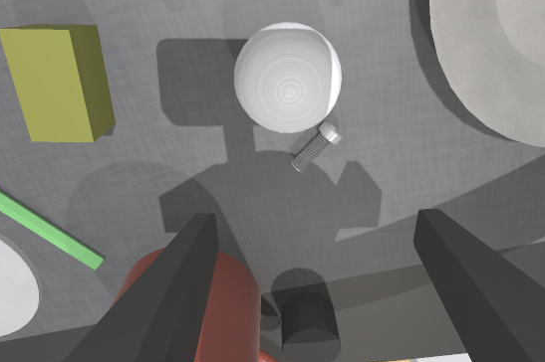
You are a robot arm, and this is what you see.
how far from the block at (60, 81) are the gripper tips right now 123 millimeters.
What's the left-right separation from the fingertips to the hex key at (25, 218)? 152 millimeters to the left.
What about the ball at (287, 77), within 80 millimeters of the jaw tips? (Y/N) Y.
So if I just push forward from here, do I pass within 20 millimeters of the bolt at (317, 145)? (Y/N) Y.
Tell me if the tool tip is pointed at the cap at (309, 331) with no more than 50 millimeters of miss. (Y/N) N.
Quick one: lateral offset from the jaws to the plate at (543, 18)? 111 millimeters to the right.
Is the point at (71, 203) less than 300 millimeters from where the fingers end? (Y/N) Y.
